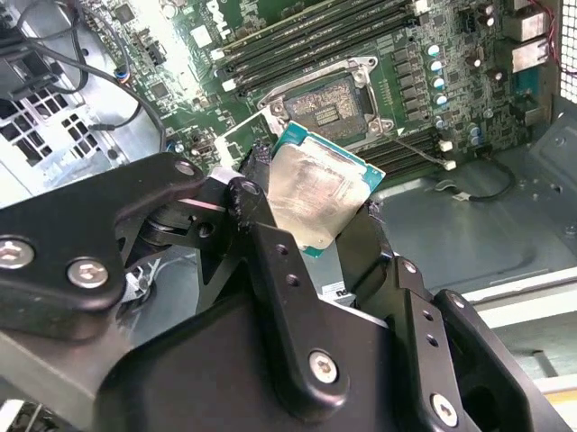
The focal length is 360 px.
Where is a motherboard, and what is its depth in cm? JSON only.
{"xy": [435, 76], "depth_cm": 28.3}
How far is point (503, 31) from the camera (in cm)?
26.1
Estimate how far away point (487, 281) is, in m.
0.226
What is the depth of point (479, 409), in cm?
9.0
